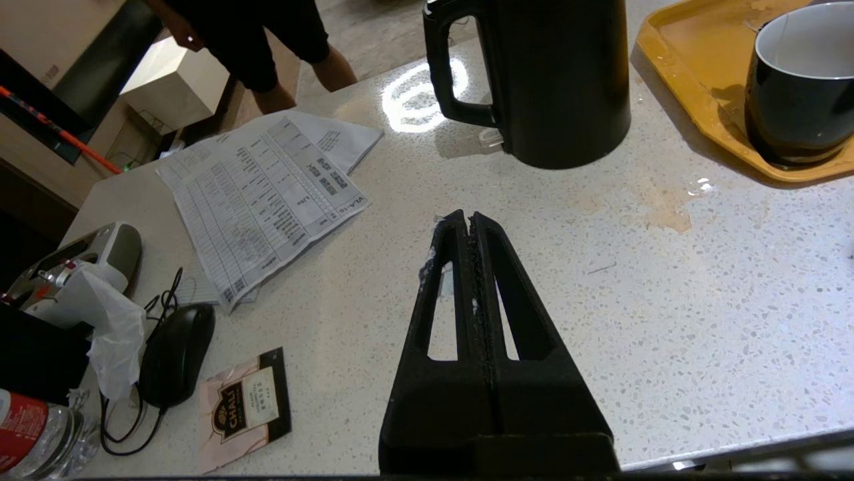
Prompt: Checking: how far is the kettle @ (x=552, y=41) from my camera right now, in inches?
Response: ~14 inches.

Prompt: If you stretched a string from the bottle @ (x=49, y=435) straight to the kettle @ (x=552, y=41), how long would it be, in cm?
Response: ~59 centimeters.

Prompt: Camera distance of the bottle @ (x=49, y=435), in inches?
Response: ~17 inches.

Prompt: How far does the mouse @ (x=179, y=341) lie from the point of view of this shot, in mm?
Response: ~461 millimeters.

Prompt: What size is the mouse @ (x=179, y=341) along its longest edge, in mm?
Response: ~109 millimeters.

